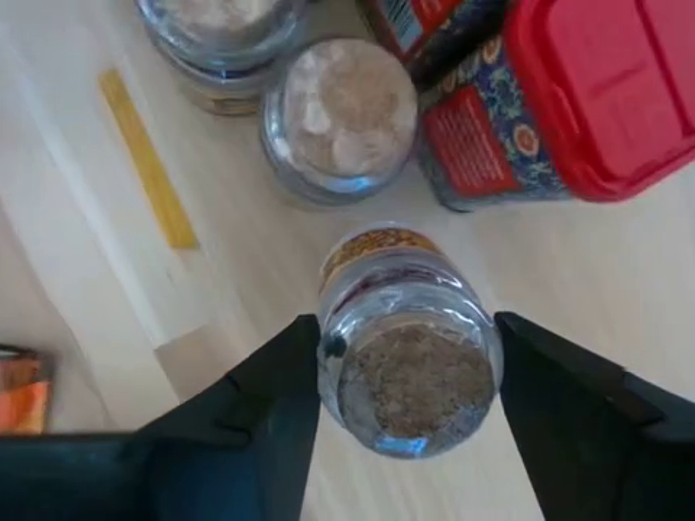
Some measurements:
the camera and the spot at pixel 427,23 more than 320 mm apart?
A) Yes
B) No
B
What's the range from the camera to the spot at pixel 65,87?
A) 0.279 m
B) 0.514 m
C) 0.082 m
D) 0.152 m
A
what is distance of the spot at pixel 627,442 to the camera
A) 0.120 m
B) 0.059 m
B
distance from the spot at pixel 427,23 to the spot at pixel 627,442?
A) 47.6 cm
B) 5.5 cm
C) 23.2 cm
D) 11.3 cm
D
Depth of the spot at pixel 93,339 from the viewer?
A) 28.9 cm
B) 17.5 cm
A
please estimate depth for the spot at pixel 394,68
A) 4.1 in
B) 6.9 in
A
